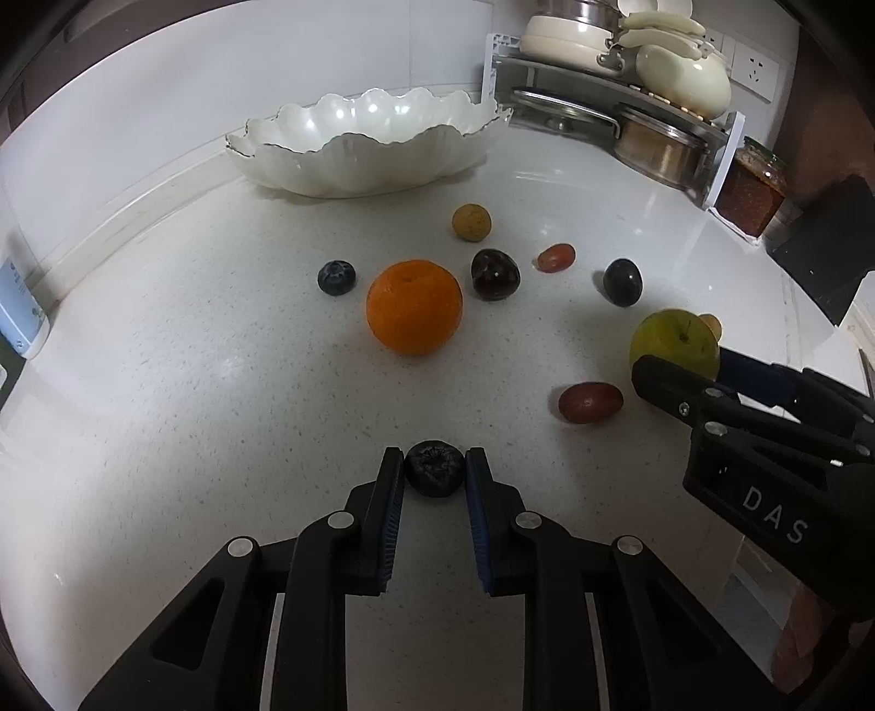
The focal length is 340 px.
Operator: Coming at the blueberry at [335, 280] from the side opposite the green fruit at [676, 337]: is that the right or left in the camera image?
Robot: Left
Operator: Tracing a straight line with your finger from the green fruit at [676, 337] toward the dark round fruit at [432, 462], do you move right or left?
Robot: Left
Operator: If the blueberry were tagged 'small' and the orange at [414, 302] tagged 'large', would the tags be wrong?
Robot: No
